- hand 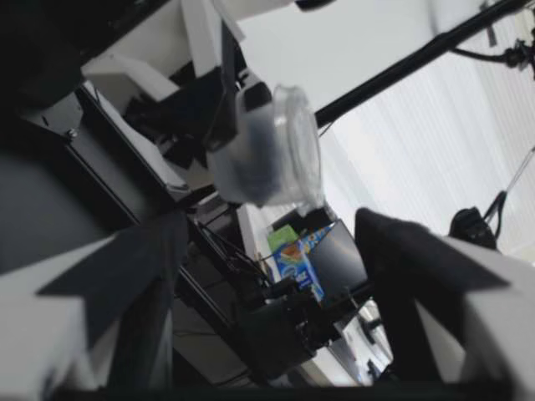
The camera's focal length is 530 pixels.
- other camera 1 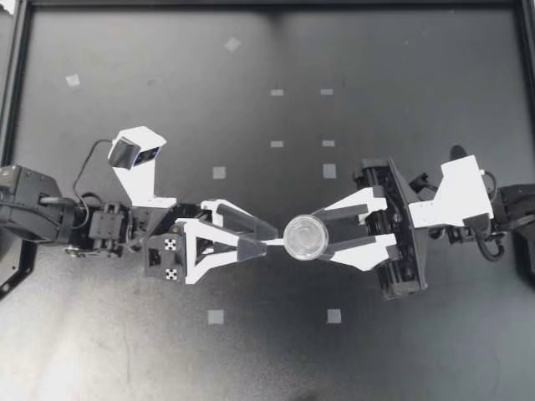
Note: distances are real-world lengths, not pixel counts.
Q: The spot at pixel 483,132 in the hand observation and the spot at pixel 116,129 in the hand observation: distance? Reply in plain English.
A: Straight line: 129 cm.
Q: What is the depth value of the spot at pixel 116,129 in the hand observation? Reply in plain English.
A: About 73 cm from the camera.
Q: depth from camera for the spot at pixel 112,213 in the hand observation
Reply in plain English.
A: The camera is 59 cm from the spot at pixel 112,213 in the hand observation.
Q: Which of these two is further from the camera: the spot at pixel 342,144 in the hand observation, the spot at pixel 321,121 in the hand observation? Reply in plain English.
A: The spot at pixel 342,144 in the hand observation is further away.
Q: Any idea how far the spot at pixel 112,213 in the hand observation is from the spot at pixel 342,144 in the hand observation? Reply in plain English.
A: I get 111 cm.
